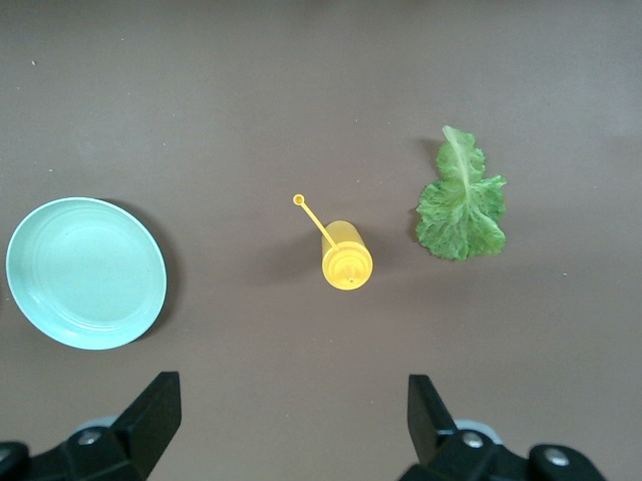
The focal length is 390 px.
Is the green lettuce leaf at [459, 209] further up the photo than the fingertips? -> Yes.
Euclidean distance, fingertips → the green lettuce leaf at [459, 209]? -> 0.371 metres.
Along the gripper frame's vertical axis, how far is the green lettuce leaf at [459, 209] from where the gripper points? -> Up: 0.063 metres.
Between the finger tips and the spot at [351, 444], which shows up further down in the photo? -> The spot at [351, 444].
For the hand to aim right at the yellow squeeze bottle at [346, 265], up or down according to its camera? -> Up.
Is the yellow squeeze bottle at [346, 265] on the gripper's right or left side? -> Right.
